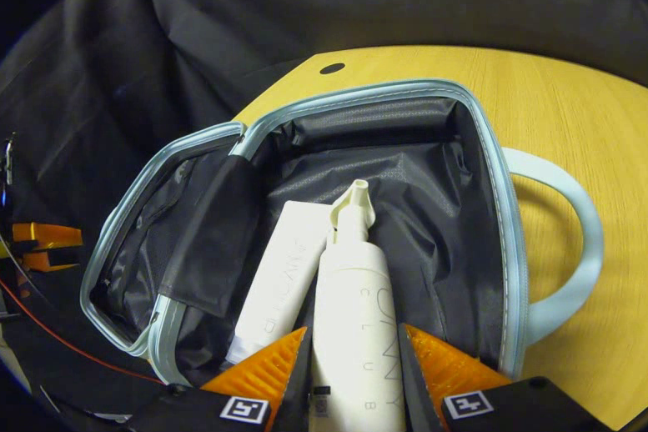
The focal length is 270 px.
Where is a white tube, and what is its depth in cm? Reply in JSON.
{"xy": [283, 272], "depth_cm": 19.6}
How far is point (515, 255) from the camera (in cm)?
11.8
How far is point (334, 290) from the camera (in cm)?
14.2
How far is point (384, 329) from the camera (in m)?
0.125
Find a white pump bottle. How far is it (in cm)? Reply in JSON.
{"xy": [358, 395], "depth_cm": 9.2}
